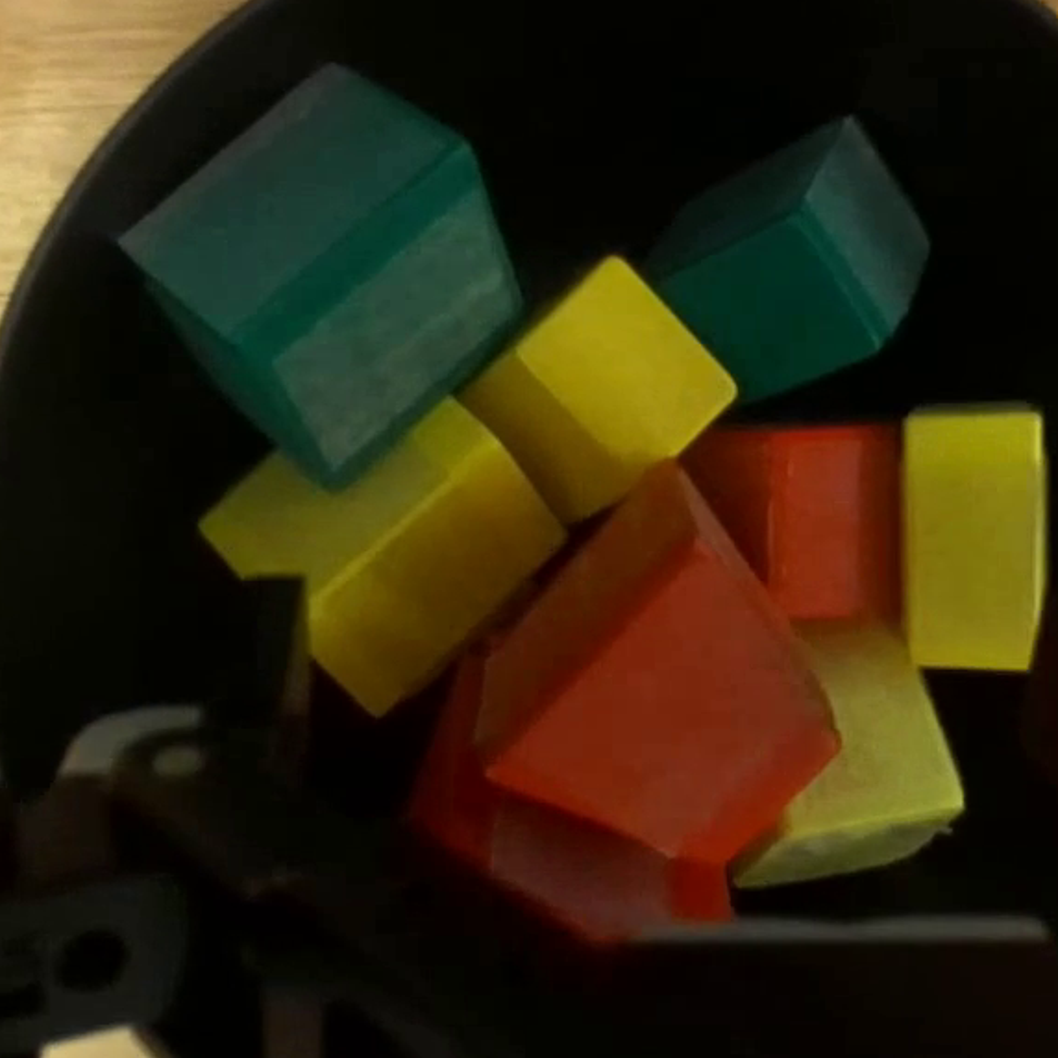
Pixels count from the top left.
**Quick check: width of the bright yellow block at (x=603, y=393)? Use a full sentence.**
The bright yellow block at (x=603, y=393) is approximately 0.031 metres in width.

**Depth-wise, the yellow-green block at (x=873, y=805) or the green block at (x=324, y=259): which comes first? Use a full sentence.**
In the comparison between the yellow-green block at (x=873, y=805) and the green block at (x=324, y=259), the closer to the camera is the green block.

